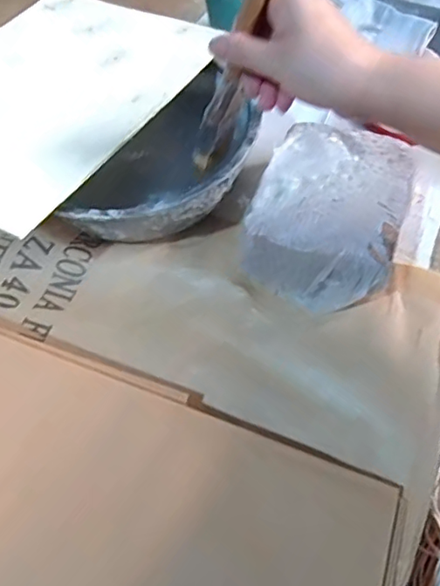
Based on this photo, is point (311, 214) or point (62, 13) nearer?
point (311, 214)

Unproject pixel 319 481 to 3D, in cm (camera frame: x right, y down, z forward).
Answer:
(6.2, 11.3, 35.9)

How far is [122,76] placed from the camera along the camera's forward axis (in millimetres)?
490

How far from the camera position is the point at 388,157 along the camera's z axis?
0.438 metres

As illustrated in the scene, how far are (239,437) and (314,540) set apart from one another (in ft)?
0.236

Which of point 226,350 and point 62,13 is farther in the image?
point 62,13

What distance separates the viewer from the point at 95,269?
47.6cm

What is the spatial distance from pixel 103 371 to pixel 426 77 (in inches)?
11.15

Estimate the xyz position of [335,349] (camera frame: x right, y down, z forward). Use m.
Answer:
(0.086, 0.040, 0.417)

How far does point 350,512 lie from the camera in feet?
1.150

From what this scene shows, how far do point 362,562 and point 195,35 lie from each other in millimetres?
452

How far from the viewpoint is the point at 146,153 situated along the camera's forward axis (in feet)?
1.569

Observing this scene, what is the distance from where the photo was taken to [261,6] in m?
0.341

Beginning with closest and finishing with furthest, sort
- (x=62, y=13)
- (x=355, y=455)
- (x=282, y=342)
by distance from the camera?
(x=355, y=455), (x=282, y=342), (x=62, y=13)

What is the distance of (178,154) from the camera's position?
1.543 feet

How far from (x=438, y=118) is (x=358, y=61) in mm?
59

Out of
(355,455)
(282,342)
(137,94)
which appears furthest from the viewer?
(137,94)

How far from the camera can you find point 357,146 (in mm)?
449

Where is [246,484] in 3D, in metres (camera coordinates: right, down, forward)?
(0.018, 0.116, 0.367)

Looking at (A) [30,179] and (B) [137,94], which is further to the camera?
(B) [137,94]

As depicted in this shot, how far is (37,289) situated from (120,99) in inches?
6.93

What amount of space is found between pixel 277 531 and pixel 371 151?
0.941 ft

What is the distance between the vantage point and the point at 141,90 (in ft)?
1.551
